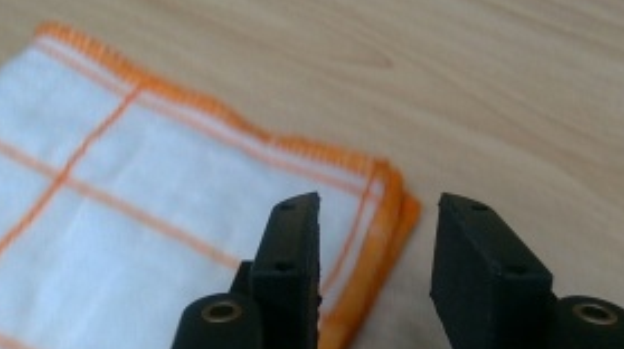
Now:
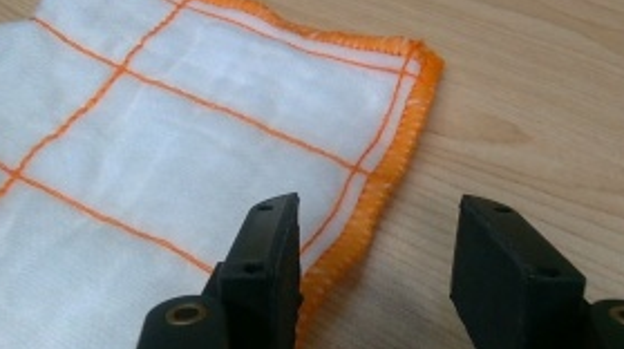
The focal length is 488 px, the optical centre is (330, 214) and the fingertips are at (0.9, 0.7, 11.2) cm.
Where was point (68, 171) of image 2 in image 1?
out of view
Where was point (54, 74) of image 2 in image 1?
out of view
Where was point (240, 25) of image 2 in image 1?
[195, 125]
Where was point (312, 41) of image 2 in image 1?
[272, 147]
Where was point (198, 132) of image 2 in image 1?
[146, 262]
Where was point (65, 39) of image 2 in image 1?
out of view
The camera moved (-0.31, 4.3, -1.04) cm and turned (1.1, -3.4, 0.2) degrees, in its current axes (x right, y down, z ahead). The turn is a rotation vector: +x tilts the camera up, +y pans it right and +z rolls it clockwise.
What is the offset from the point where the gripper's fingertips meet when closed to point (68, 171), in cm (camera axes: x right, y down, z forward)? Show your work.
Same point in image 1: out of view, so can't triangulate
Estimated depth ≈ 15.0 cm
Right of the camera = (x − centre x) × depth / focal length = (68 − 330) × 15.0 / 488 = -8.1 cm
Down from the camera = (y − centre y) × depth / focal length = (171 − 214) × 15.0 / 488 = -1.3 cm
Offset = (right, down, depth) − fingertips = (-8.1, -1.3, 15.0) − (0.9, 0.7, 11.2) = (-9.0, -2.0, 3.8) cm
Between the fingers? no
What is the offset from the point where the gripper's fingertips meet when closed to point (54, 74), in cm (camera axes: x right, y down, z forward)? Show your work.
Same point in image 1: out of view, so can't triangulate
Estimated depth ≈ 17.2 cm
Right of the camera = (x − centre x) × depth / focal length = (54 − 330) × 17.2 / 488 = -9.7 cm
Down from the camera = (y − centre y) × depth / focal length = (74 − 214) × 17.2 / 488 = -4.9 cm
Offset = (right, down, depth) − fingertips = (-9.7, -4.9, 17.2) − (0.9, 0.7, 11.2) = (-10.6, -5.6, 6.0) cm
Between the fingers? no
